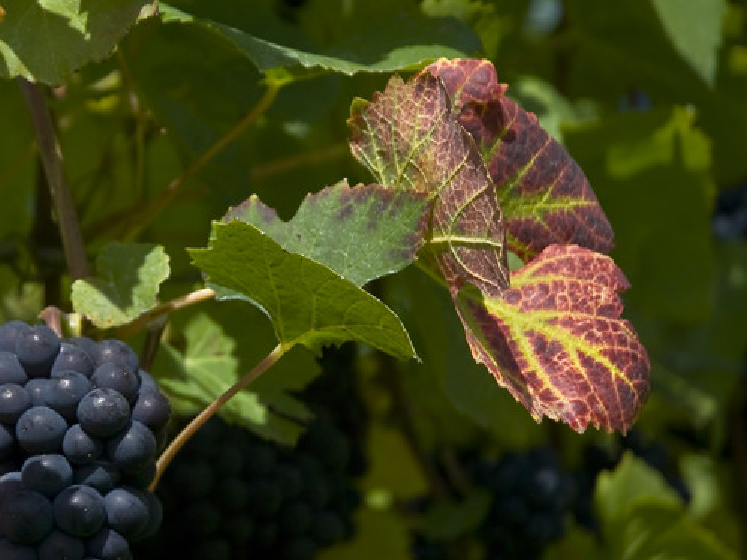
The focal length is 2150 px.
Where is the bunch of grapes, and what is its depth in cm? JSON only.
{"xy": [56, 479], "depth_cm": 75.2}
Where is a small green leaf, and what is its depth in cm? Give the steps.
Pixel: (349, 50)
Edge pixels: (160, 17), (478, 47)
Span in the image = sqrt((478 - 160)^2 + (47 - 17)^2) = 319 px
Physical span: about 13.5 cm
Distance = focal length * physical span / span in the image = 2150 * 13.5 / 319 = 91.0 cm
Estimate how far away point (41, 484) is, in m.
0.753
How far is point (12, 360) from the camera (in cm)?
77.2
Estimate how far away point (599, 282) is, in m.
0.811
